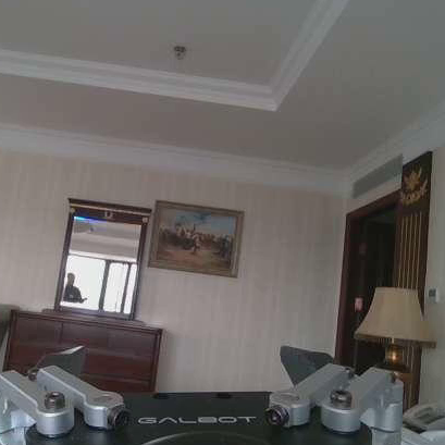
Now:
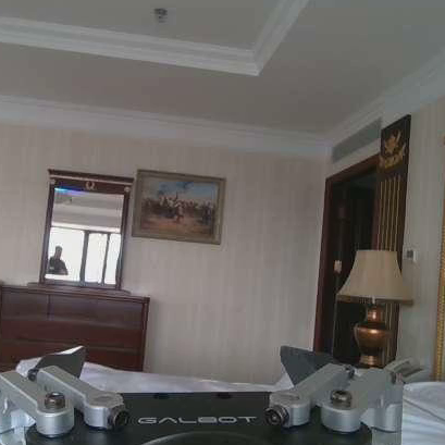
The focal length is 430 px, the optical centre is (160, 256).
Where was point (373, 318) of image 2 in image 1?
[393, 359]
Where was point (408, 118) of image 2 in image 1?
[429, 154]
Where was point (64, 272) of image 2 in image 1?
[80, 300]
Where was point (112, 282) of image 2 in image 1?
[128, 312]
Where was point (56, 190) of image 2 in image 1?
[74, 219]
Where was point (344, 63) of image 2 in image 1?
[362, 99]
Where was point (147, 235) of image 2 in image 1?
[163, 266]
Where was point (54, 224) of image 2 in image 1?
[74, 252]
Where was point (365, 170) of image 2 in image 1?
[385, 206]
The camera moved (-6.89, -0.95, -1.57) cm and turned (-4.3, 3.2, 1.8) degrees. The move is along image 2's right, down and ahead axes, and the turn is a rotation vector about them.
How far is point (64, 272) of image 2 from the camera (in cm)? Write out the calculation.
Match in image 1: (80, 300)
Lens distortion: small
Corrected for the turn = (80, 300) rotated by (4.3, -3.2, -1.8) degrees = (56, 271)
Disparity in x = 56 - 64 = -8 px, too small to triangulate
Depth by eye ≈ 370.6 cm
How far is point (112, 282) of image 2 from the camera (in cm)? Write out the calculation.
Match in image 1: (128, 312)
Lens distortion: small
Corrected for the turn = (128, 312) rotated by (4.3, -3.2, -1.8) degrees = (105, 281)
Disparity in x = 105 - 112 = -7 px, too small to triangulate
Depth by eye ≈ 374.4 cm
